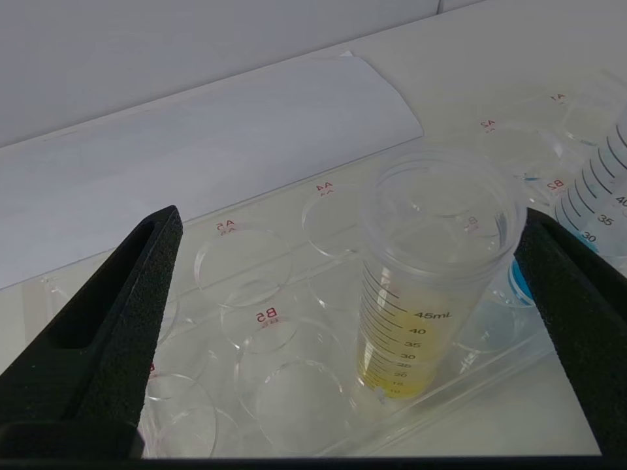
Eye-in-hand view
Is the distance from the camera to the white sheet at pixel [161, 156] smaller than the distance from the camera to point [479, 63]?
yes
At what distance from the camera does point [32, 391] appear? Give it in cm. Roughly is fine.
6 centimeters
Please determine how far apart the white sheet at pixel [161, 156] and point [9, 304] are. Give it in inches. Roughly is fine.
4 inches
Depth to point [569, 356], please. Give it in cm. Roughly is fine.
9 centimeters
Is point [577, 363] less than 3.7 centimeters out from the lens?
no
